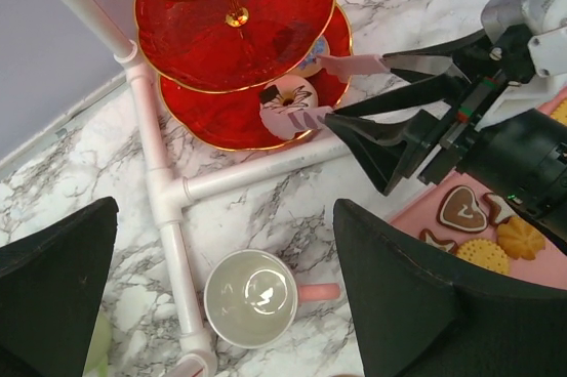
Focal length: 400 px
Looking at the image, how far left or right of the fingertips is the pink mug? Answer: 19 mm to the right
Distance of the pink tray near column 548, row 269 from the gripper fingertips? Answer: approx. 400 mm
